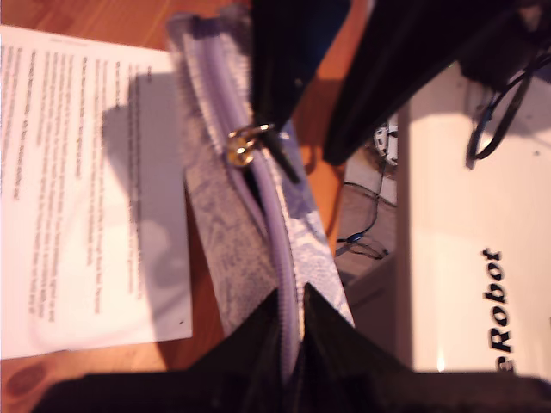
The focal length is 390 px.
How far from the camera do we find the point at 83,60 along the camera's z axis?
264 mm

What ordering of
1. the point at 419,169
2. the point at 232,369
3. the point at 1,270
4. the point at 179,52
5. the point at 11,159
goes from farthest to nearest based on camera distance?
1. the point at 419,169
2. the point at 11,159
3. the point at 1,270
4. the point at 179,52
5. the point at 232,369

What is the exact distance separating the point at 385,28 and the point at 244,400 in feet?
0.34

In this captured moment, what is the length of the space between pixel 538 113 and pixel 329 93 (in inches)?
10.95

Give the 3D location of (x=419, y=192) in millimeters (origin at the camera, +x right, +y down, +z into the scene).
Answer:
(114, -16, 321)

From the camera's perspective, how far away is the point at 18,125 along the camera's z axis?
9.06 inches

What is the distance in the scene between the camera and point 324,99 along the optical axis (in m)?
0.34

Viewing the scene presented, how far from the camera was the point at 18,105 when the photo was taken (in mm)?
235

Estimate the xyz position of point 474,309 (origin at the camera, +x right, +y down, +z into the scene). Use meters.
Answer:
(0.146, 0.074, 0.296)

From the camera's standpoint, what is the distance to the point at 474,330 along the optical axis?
0.29 meters

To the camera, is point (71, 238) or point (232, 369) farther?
point (71, 238)

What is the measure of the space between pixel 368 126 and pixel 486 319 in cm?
23.7

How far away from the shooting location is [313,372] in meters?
0.10

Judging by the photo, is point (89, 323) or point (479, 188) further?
point (479, 188)

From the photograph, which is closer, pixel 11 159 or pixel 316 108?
pixel 11 159

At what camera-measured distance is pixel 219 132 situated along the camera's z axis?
12.8cm

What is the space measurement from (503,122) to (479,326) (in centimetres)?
21.1

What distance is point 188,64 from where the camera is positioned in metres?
0.14

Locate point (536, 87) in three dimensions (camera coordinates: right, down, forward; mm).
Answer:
(312, -151, 477)

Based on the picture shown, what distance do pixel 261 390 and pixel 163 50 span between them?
27.9 centimetres

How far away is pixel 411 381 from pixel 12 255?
0.702 feet

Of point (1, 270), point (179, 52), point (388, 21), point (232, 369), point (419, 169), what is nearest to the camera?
point (232, 369)

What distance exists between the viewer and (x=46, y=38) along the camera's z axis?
0.856 ft
